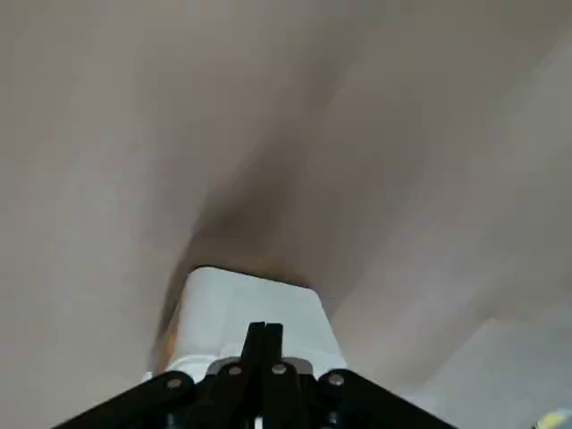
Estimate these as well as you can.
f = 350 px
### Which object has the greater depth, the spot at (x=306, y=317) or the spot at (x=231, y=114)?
the spot at (x=306, y=317)

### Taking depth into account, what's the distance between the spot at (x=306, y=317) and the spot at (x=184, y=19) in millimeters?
approximately 245 mm

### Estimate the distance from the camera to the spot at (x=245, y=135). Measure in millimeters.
approximately 254 mm

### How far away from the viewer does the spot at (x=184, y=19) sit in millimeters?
approximately 208 mm

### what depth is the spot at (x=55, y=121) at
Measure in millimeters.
approximately 228 mm

